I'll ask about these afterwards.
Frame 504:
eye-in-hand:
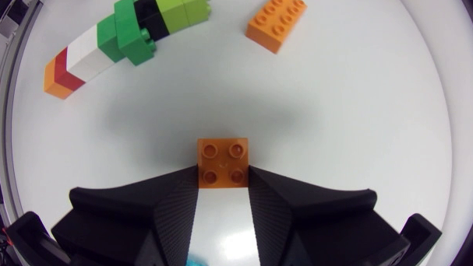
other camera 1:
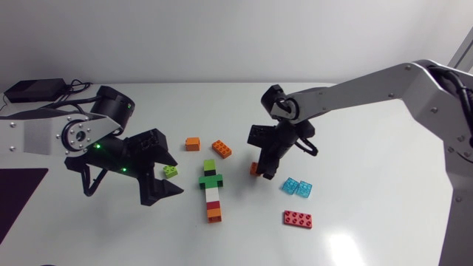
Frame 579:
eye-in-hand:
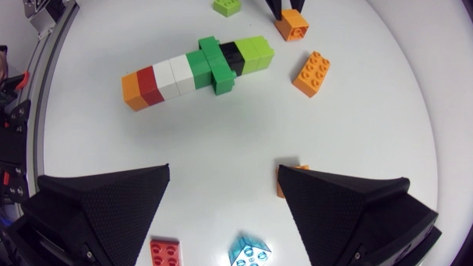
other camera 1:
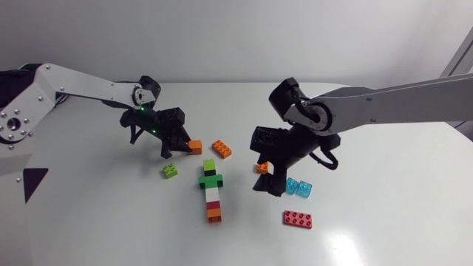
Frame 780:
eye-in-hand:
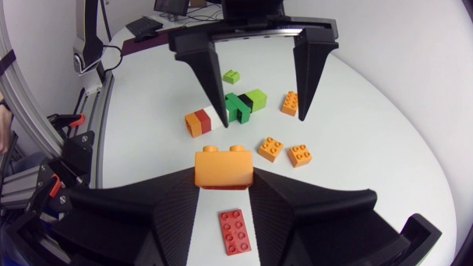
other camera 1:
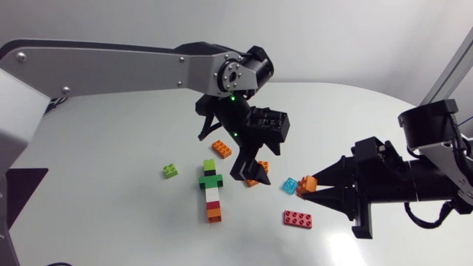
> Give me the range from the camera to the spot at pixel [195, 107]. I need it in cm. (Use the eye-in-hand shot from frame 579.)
19.2
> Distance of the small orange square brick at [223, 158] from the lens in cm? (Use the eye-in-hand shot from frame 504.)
11.1
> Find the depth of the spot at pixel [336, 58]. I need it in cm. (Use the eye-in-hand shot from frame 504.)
14.3
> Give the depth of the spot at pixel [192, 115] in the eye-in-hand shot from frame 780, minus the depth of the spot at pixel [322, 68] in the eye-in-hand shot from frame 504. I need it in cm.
17.3
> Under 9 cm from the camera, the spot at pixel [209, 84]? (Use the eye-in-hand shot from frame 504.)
No
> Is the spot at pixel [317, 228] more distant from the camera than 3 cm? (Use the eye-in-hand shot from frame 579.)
Yes
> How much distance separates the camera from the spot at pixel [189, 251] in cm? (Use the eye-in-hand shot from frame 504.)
11.7
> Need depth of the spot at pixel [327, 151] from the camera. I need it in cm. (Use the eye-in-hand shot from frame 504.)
13.4
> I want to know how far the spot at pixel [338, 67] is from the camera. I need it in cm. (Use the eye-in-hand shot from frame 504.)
14.2
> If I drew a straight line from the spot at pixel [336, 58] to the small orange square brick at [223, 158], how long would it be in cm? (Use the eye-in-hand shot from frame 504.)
14.2
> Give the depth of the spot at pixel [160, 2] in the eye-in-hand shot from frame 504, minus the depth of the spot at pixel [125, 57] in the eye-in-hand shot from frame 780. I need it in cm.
-45.6
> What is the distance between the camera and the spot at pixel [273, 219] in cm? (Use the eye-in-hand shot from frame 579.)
17.6
